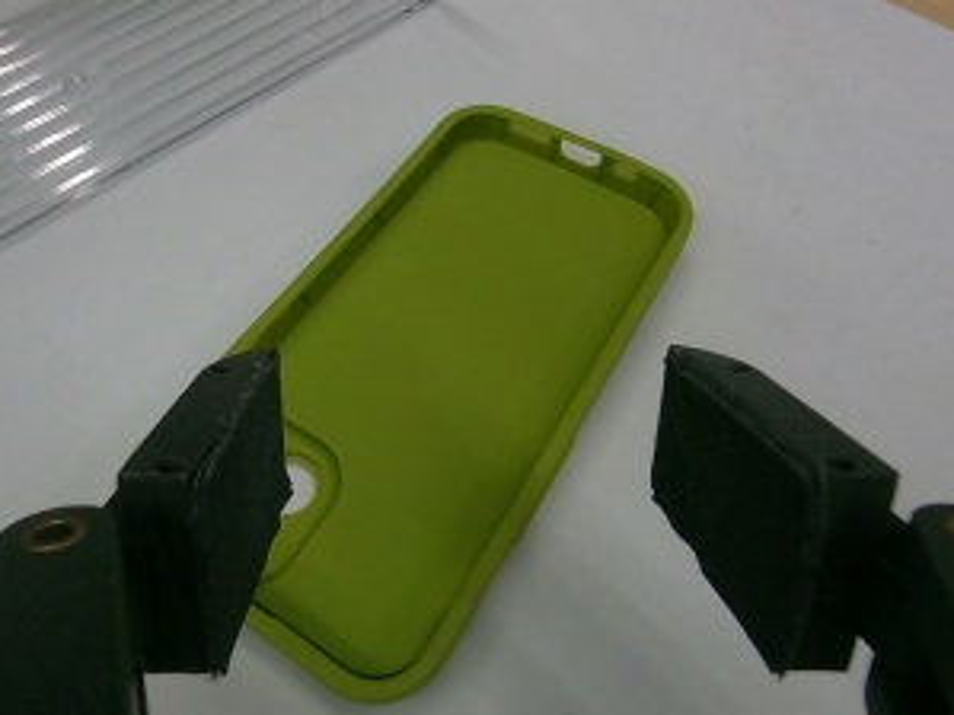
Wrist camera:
The camera is separated from the green case at pixel x=451, y=327 by 174mm.
The estimated width of the green case at pixel x=451, y=327 is 76mm.
